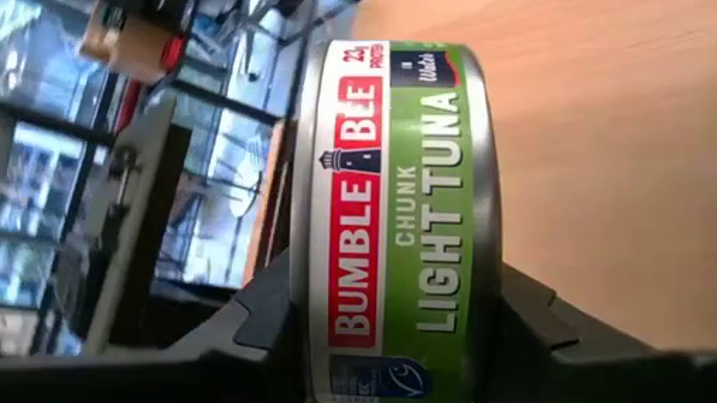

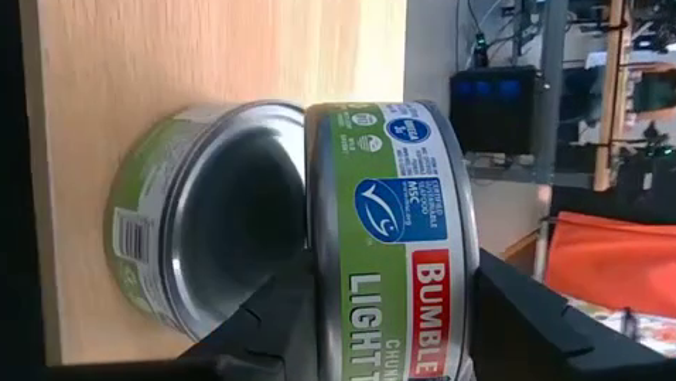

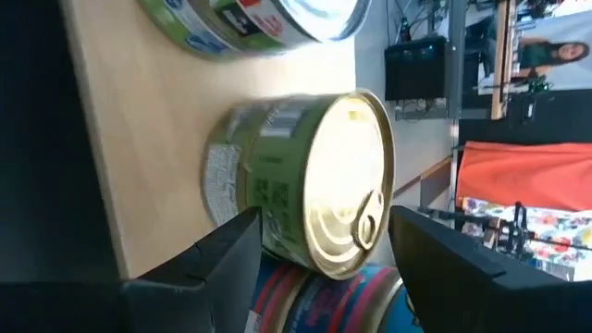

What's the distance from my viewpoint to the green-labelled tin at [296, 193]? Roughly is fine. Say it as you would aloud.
twelve centimetres
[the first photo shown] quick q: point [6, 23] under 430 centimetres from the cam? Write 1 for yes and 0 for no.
1
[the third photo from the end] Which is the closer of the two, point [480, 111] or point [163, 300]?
point [480, 111]
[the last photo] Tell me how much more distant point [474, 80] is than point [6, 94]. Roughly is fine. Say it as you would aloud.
two hundred forty-five centimetres
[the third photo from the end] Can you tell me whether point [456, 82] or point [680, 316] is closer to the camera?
point [456, 82]
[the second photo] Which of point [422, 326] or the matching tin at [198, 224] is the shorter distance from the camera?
point [422, 326]
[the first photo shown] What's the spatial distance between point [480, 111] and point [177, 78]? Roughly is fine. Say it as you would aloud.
two hundred thirty centimetres
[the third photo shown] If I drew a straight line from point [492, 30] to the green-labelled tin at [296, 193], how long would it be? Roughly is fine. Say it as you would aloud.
two hundred ninety-nine centimetres
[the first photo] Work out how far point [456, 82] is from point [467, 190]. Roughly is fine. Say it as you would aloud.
two centimetres
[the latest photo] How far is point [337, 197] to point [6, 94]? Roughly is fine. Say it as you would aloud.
thirteen centimetres
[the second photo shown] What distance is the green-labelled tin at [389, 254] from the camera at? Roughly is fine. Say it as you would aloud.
nine centimetres
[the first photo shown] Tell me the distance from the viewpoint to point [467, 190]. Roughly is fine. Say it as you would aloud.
seven centimetres
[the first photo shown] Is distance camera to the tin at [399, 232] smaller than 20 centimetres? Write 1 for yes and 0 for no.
1
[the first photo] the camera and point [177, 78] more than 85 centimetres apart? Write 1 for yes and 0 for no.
1
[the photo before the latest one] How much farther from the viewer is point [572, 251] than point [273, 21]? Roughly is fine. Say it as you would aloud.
four hundred twenty-seven centimetres
